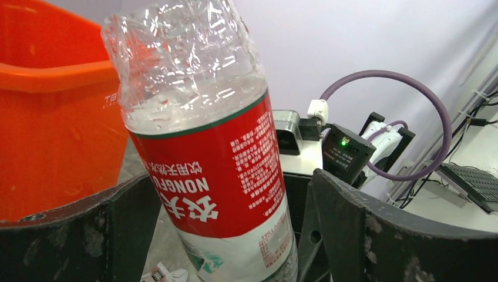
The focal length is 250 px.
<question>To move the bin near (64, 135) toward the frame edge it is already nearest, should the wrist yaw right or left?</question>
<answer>right</answer>
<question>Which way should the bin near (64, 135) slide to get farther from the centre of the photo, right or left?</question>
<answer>left</answer>
